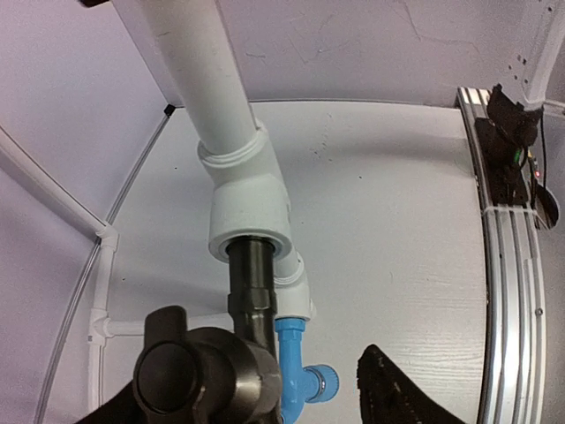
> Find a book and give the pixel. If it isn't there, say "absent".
absent
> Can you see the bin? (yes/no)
no
